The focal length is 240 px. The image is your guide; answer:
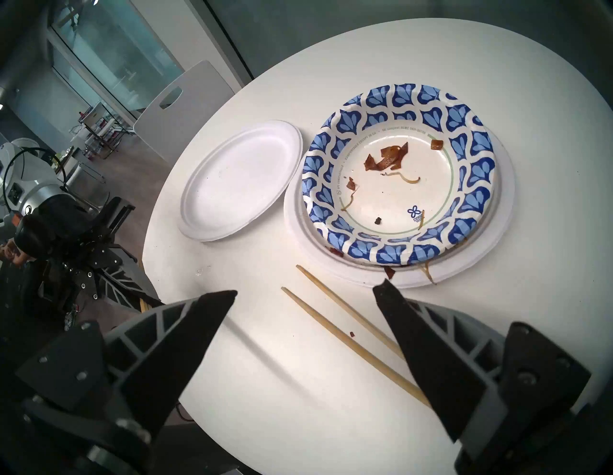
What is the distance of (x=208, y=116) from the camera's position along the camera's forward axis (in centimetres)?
100.1

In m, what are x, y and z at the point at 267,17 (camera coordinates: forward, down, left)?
(0.813, -0.868, 0.147)

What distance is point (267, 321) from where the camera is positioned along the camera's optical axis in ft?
0.825

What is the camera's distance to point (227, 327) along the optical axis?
26.8 cm

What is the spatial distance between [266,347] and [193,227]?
238 mm

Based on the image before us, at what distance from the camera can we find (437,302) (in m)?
0.194

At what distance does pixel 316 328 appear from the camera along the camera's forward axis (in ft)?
0.745

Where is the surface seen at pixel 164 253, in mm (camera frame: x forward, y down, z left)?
(389, 37, 243)

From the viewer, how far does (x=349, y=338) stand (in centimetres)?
20.9

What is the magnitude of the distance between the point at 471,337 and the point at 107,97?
4500 mm

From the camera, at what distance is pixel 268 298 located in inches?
10.44

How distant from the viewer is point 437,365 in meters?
0.066

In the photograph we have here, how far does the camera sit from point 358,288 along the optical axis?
0.756ft

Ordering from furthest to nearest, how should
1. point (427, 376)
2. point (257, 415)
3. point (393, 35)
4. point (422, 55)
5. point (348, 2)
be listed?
point (348, 2) > point (393, 35) > point (422, 55) > point (257, 415) > point (427, 376)

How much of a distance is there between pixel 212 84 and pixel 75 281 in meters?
1.042

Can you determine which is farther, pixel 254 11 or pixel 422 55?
pixel 254 11

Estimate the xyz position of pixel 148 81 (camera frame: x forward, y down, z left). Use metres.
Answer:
(2.684, -2.012, 2.063)

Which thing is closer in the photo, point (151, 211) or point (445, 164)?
point (445, 164)

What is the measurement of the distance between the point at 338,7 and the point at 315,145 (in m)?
0.789

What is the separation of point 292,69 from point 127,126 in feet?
15.789

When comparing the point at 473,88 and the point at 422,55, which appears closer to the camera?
the point at 473,88

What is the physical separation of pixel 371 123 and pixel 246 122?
350mm

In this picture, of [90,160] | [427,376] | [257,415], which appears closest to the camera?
[427,376]
